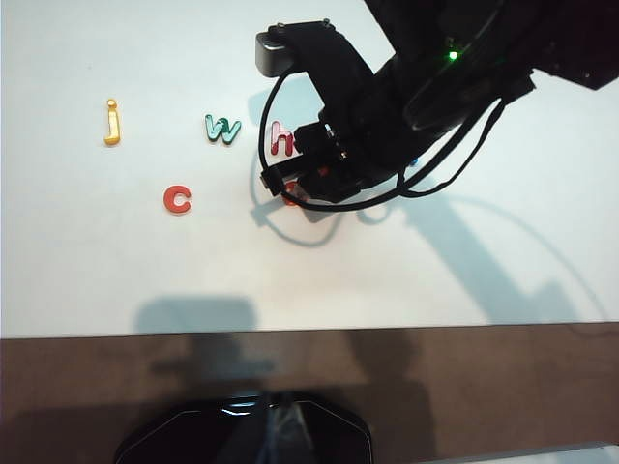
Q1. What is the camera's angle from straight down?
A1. 16°

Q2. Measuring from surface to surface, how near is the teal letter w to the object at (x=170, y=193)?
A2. 1.9 inches

